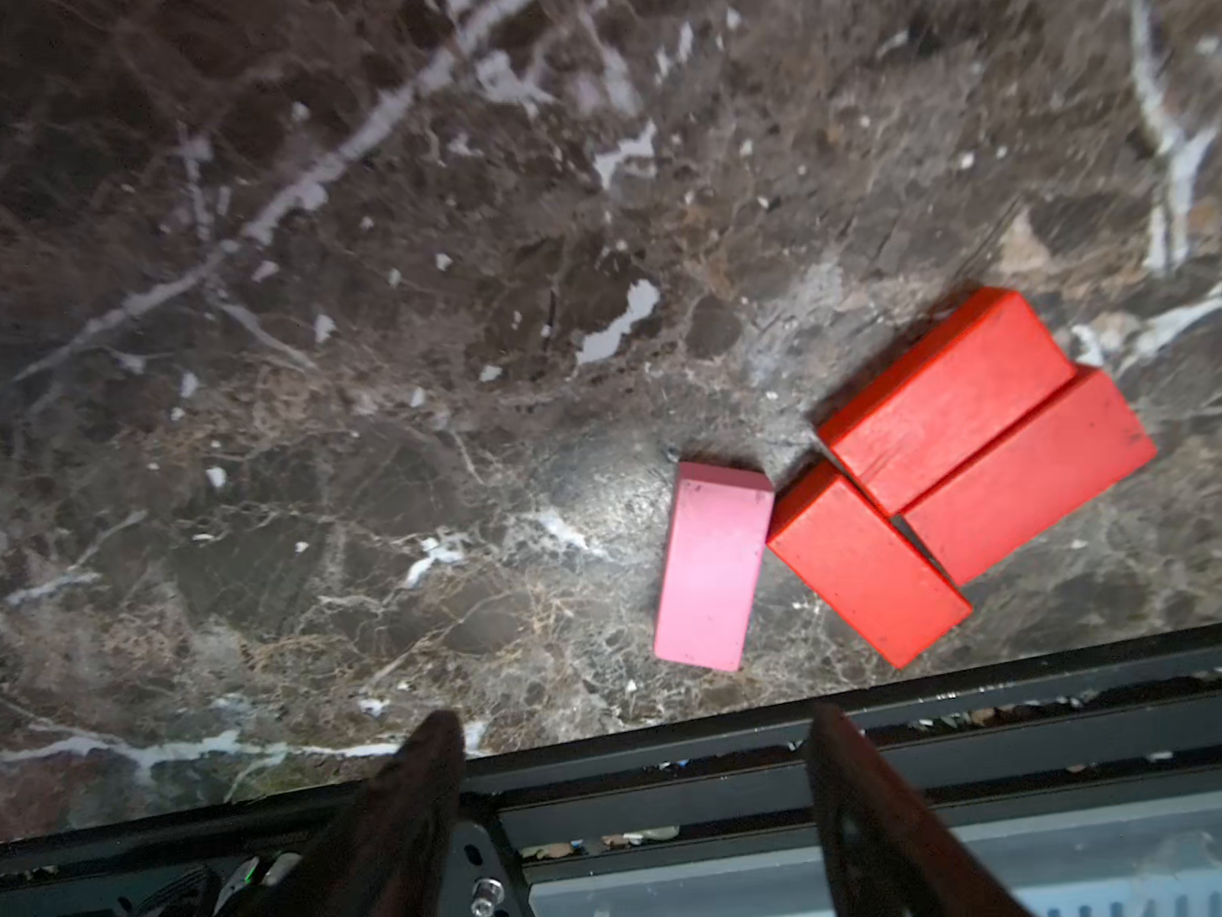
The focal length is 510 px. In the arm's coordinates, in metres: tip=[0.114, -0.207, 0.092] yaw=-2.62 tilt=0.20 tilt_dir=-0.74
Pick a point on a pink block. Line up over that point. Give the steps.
Pink block: at (713, 567)
Where the gripper would land: (645, 533)
Error right in the image ~ 0.022 m
Error up in the image ~ -0.002 m
Image right, in the arm's axes = (cos(yaw), sin(yaw)) = (cos(-2.62), sin(-2.62)) = (-0.867, -0.498)
Image up, in the arm's axes = (-sin(yaw), cos(yaw)) = (0.498, -0.867)
Move = error right * image right + error up * image up = 0.022 * (-0.867, -0.498) + (-0.002) * (0.498, -0.867) = (-0.020, -0.009) m
Target = tip + move = (0.114, -0.207) + (-0.020, -0.009) = (0.094, -0.216) m
Distance to move = sqrt((-0.020)**2 + (-0.009)**2) = 0.022 m
Lined up to begin with (within 0.02 m)? 0.022 >= 0.02, so no
